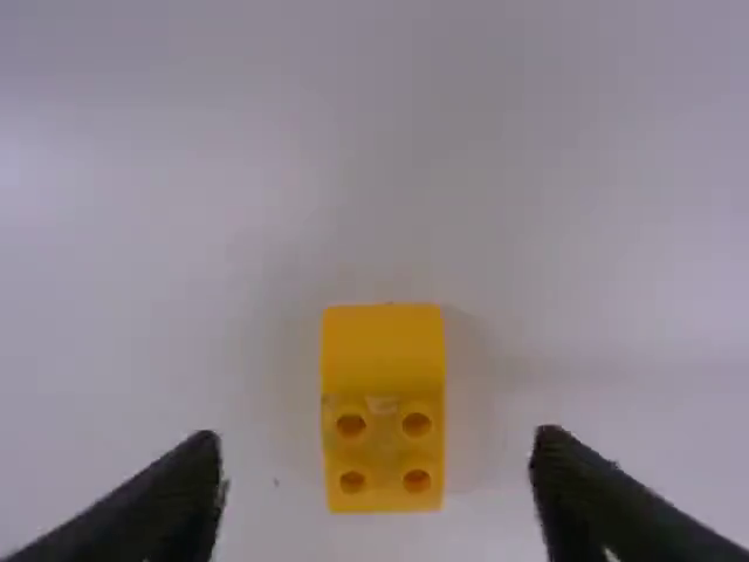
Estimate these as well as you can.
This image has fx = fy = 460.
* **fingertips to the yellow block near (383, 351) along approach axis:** 0.020 metres.
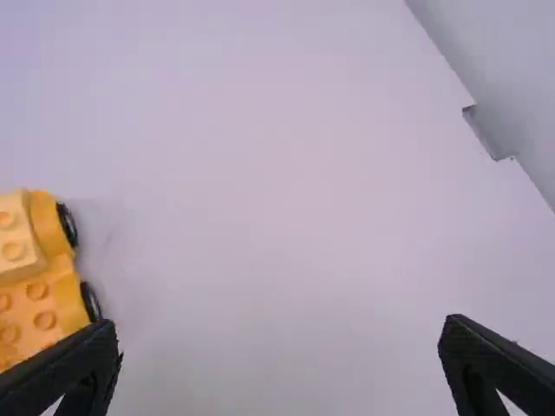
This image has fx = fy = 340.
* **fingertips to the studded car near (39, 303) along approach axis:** 0.059 metres.
